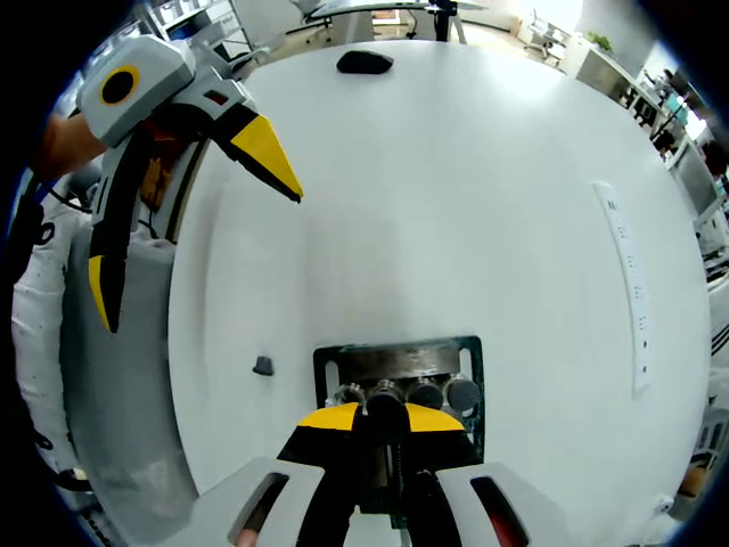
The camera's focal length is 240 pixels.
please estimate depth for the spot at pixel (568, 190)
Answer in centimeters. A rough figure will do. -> 21
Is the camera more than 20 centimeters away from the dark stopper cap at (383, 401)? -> nope
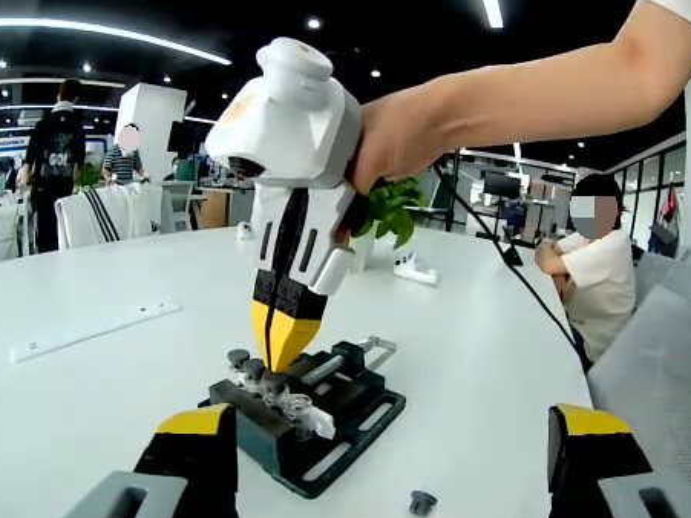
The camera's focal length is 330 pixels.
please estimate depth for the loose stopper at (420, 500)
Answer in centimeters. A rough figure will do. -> 17
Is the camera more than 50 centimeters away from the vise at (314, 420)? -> nope
